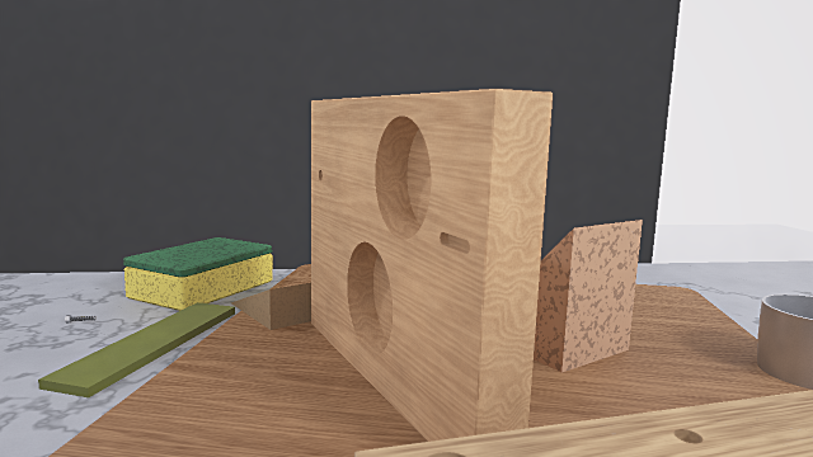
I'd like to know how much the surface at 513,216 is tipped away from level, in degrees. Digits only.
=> 90
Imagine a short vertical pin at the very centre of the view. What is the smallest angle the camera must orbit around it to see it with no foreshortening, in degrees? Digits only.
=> 10
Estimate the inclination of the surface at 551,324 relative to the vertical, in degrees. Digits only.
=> 0
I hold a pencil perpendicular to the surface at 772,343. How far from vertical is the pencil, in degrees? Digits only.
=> 87
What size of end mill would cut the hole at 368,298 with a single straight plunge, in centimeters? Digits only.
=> 5
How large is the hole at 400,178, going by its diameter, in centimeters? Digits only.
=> 5
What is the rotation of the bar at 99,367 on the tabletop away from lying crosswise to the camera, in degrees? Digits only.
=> 75
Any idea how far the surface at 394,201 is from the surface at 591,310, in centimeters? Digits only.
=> 12
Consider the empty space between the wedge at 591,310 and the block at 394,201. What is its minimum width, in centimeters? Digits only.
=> 6
